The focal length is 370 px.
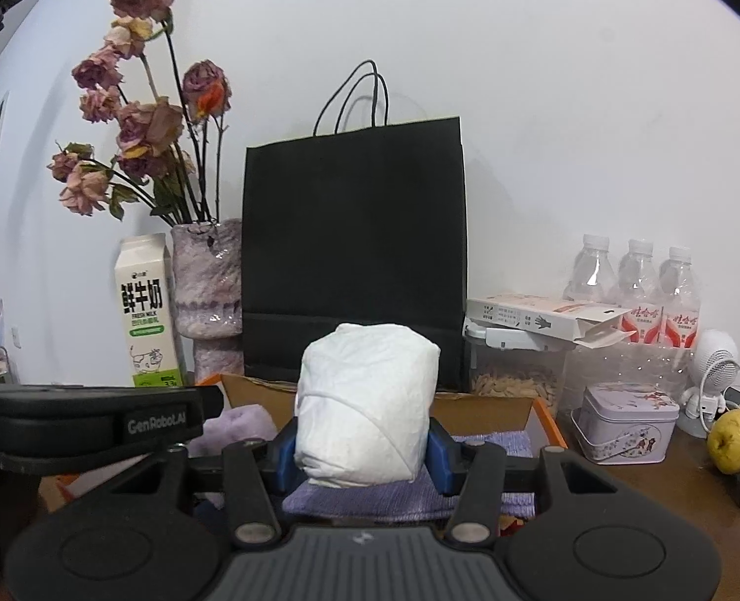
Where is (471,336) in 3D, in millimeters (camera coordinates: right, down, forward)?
(98, 33, 342)

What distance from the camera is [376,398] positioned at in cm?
11.8

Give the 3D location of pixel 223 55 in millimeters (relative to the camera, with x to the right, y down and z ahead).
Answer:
(-247, -434, 495)

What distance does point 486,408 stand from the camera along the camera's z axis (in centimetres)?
31.0

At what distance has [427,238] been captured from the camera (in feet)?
1.10

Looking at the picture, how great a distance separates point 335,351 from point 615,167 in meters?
0.43

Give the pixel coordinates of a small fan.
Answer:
(713, 367)

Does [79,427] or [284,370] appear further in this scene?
[284,370]

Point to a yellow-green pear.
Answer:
(732,442)

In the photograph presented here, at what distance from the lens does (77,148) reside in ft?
1.33

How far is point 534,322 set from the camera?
310 millimetres

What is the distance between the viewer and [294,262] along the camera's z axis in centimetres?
38.9

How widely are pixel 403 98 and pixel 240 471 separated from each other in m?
0.47

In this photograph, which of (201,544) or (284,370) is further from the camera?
(284,370)

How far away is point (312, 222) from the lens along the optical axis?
37.6 cm

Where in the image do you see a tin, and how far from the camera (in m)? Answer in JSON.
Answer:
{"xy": [628, 422], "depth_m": 0.276}

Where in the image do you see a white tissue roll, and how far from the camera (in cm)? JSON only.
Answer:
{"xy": [366, 402], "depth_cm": 11.7}

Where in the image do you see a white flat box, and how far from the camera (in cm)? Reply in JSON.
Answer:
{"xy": [535, 318], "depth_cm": 30.9}

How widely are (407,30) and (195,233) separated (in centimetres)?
39.4

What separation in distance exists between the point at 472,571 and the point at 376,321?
325mm

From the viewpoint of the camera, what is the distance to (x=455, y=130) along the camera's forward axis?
0.30 meters

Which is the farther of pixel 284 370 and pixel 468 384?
pixel 284 370
